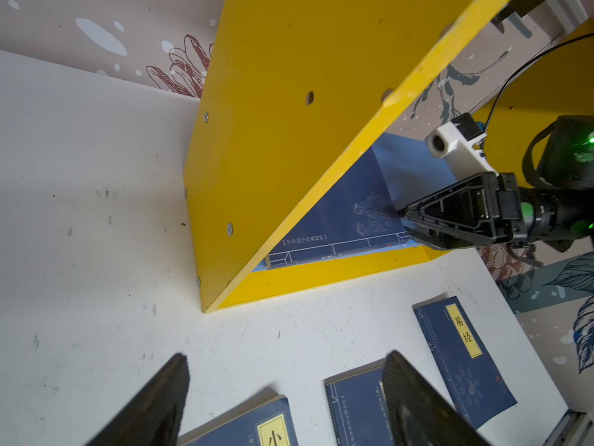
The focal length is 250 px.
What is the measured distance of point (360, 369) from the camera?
1.254ft

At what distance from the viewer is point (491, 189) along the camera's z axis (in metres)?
0.257

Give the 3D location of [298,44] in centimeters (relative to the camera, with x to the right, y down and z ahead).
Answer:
(0.0, -8.7, 13.1)

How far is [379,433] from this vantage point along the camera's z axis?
339 mm

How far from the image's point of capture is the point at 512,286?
0.735 metres

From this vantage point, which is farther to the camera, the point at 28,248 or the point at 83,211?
the point at 83,211

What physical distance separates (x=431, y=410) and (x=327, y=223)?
198 mm

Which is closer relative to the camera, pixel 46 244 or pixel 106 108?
pixel 46 244

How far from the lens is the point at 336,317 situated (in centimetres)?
40.2

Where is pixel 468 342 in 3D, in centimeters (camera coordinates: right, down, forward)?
(32.8, 21.4, 50.9)

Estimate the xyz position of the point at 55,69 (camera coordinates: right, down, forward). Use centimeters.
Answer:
(-35.7, -21.1, 35.2)

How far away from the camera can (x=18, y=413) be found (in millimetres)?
200

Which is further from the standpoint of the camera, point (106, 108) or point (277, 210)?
point (106, 108)

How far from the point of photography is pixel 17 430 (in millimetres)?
197

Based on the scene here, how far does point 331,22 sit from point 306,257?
0.535 ft

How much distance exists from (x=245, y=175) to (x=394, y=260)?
16.55 inches

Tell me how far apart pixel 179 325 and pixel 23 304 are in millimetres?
143

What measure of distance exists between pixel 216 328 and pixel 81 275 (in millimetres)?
156

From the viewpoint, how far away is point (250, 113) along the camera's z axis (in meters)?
0.178

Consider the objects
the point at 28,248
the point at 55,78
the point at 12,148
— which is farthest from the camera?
the point at 55,78

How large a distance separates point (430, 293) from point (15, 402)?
621 mm

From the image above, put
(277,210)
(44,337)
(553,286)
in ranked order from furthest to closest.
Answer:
(553,286) → (44,337) → (277,210)

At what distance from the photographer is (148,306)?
28.1 centimetres
